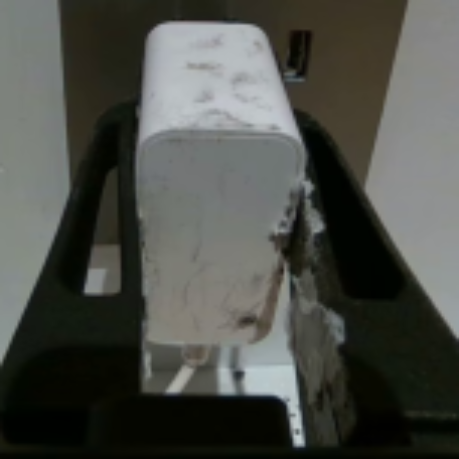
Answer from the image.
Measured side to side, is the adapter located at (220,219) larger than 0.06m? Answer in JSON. {"result": false}
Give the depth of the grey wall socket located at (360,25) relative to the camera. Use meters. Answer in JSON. {"result_m": 0.135}
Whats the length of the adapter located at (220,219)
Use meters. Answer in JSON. {"result_m": 0.062}
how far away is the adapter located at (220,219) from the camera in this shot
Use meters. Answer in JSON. {"result_m": 0.091}
